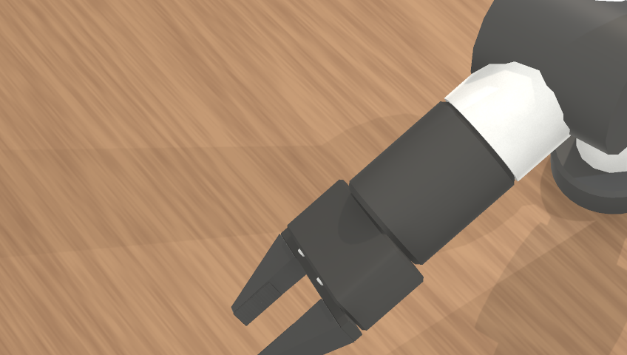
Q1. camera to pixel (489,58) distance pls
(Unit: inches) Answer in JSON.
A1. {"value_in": 29.5}

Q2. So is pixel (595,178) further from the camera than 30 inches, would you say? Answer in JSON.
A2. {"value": true}

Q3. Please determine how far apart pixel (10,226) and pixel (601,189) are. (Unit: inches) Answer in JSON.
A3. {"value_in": 20.7}

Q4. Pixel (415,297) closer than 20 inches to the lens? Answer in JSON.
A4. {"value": false}

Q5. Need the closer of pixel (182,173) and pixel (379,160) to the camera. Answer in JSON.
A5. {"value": "pixel (379,160)"}

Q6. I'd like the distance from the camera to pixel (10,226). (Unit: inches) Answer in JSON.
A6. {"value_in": 49.2}

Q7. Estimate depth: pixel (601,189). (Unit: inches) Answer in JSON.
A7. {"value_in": 44.8}

